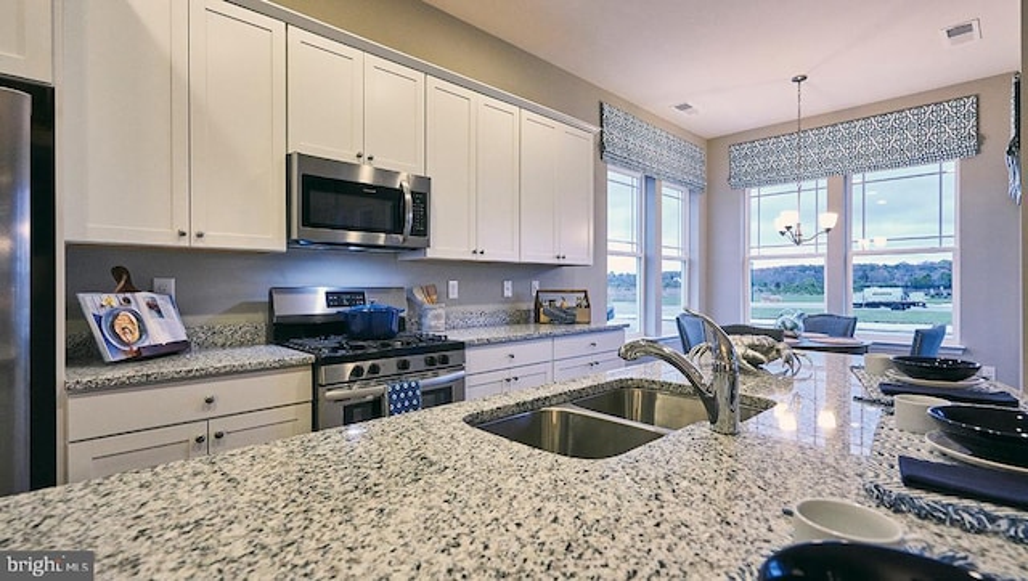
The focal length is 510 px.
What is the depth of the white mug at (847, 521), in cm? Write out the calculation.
Endpoints: (792, 523), (904, 528)
Physical size ≈ 13.4 cm
Size in the image = sqrt((904 - 792)^2 + (528 - 523)^2) = 112 px
Depth = focal length * physical size / size in the image = 510 * 13.4 / 112 = 61.0 cm
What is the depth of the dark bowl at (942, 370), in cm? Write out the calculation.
Endpoints: (892, 364), (980, 369)
Physical size ≈ 25.4 cm
Size in the image = sqrt((980 - 892)^2 + (369 - 364)^2) = 88 px
Depth = focal length * physical size / size in the image = 510 * 25.4 / 88 = 147.2 cm
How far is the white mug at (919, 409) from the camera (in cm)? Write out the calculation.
Endpoints: (893, 402), (950, 402)
Physical size ≈ 11.9 cm
Size in the image = 950 - 893 = 57 px
Depth = focal length * physical size / size in the image = 510 * 11.9 / 57 = 106.5 cm
